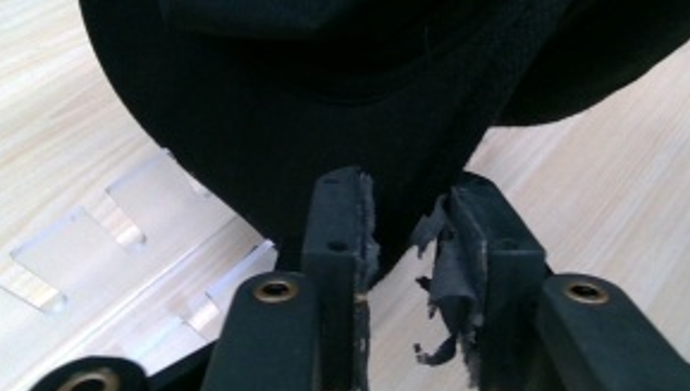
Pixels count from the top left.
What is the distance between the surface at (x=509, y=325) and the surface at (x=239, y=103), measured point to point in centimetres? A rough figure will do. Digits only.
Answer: 13
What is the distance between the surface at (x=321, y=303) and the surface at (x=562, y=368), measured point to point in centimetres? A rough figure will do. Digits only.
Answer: 3
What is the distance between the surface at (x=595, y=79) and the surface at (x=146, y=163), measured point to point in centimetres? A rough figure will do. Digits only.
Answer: 16
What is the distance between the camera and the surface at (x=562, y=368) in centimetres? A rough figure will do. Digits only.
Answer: 7
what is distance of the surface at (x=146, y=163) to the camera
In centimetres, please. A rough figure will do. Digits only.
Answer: 21
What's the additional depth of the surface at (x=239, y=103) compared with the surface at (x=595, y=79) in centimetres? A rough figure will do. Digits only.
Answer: 7
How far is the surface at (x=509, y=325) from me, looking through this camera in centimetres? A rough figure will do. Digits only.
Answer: 8
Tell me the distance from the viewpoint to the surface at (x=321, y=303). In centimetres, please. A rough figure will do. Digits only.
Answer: 8
